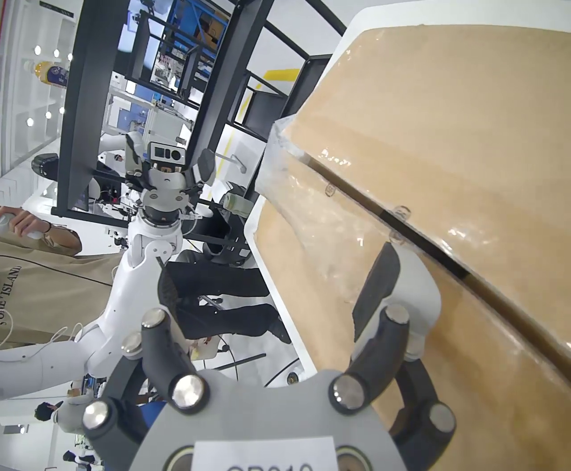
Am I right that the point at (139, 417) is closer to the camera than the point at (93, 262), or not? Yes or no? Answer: yes
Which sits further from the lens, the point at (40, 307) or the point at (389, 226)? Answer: the point at (40, 307)
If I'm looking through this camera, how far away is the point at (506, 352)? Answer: 76 mm
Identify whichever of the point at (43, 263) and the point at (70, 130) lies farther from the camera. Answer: the point at (43, 263)
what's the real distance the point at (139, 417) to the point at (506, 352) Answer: 134 mm
